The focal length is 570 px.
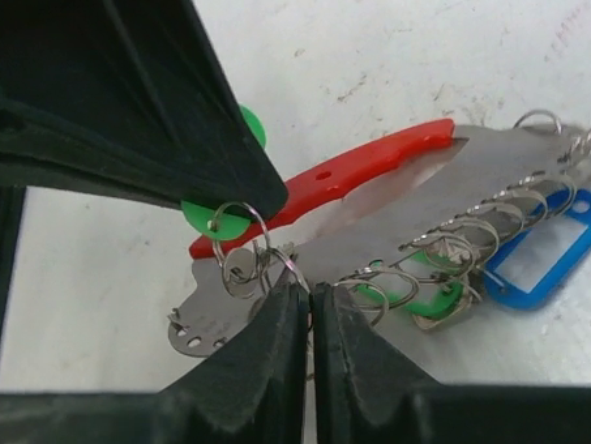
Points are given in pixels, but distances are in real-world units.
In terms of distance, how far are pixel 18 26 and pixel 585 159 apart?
0.552 ft

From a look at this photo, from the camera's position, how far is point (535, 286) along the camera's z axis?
6.97 inches

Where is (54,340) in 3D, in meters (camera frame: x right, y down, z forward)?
(-0.133, 0.065, 0.319)

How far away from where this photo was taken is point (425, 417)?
0.032m

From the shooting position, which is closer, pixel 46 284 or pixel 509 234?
pixel 509 234

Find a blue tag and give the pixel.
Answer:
(545, 255)

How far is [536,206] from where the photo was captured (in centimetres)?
17.2

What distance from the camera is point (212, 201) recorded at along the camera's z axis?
0.526 ft

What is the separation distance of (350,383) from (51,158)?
100mm

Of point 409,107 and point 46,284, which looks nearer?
point 409,107

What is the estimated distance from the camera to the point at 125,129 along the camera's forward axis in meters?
0.146

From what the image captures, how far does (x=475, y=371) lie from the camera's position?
6.94 inches

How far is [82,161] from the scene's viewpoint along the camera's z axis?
0.470 feet

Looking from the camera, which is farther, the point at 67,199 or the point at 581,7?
the point at 67,199

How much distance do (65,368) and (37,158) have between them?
184 millimetres

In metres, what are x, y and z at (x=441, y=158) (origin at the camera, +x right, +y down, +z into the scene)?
(0.053, -0.023, 0.204)

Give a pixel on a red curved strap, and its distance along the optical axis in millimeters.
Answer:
[337,182], 206 millimeters

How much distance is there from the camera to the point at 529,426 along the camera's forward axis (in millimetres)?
31

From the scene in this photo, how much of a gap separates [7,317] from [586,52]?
35.2cm
